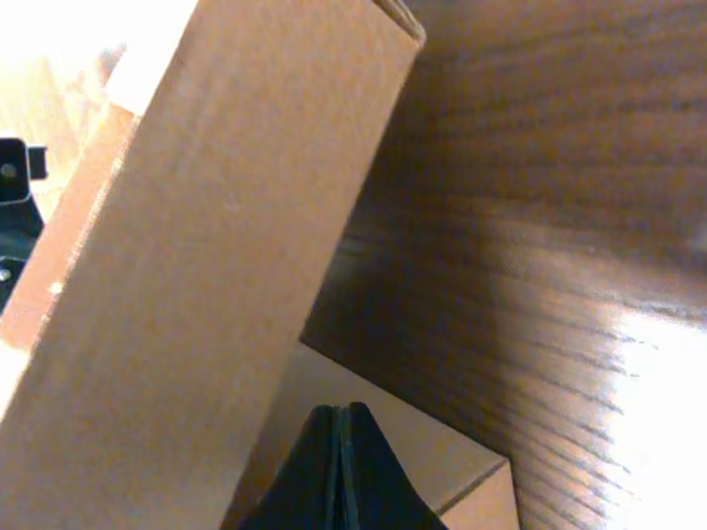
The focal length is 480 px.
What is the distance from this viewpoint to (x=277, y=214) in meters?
0.07

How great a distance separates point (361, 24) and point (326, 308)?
128mm

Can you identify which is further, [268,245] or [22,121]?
[22,121]

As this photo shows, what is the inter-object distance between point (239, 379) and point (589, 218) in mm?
67

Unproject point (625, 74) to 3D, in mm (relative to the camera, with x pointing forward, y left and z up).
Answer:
(73, -42, 29)

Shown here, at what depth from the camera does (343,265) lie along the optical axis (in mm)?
167

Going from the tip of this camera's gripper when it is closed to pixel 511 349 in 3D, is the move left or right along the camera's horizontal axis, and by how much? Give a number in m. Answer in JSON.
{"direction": "right", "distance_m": 0.039}

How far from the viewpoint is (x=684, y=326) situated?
7.8 cm

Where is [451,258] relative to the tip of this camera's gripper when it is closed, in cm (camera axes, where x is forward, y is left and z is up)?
(2.5, -2.7, 3.6)

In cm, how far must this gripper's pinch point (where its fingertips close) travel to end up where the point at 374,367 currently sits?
7.9

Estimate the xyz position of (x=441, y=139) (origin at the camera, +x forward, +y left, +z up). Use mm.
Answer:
(109, -20, 29)

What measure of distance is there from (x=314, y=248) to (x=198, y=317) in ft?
0.07

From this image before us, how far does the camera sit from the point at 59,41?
0.64 m

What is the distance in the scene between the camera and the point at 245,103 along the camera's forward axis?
0.07 metres

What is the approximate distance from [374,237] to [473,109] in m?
0.06

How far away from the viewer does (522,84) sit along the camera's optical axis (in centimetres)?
8.8

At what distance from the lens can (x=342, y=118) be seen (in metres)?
0.08

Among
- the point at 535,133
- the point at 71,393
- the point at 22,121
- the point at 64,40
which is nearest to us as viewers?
the point at 71,393

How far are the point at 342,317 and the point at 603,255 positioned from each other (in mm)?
109

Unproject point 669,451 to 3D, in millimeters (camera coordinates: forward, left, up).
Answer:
(88, -58, -34)

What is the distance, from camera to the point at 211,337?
0.235 feet

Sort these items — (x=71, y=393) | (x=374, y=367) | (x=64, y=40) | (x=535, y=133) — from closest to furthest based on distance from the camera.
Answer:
(x=71, y=393), (x=535, y=133), (x=374, y=367), (x=64, y=40)

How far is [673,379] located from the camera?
83mm

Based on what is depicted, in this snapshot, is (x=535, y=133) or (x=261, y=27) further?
(x=535, y=133)

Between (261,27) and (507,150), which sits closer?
(261,27)

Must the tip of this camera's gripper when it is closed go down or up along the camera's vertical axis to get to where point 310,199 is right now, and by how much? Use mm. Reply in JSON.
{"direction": "up", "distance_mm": 45}

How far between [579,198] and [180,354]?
7.2 cm
